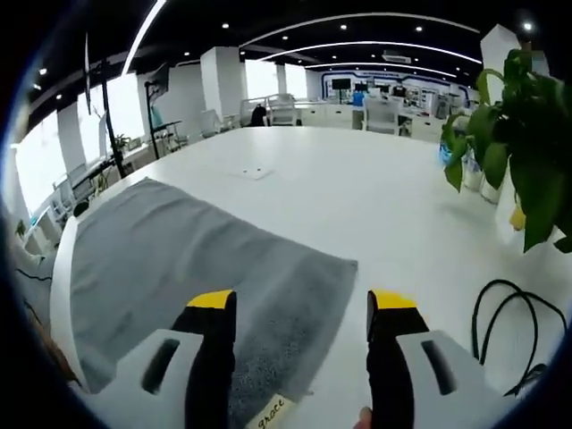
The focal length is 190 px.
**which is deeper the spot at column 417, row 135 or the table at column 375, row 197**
spot at column 417, row 135

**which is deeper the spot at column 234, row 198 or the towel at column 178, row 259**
spot at column 234, row 198

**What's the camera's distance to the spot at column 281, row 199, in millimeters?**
300

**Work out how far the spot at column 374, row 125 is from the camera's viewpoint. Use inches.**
84.6

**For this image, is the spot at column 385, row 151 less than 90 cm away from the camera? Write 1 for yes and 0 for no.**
1

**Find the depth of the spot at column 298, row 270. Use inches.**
7.1

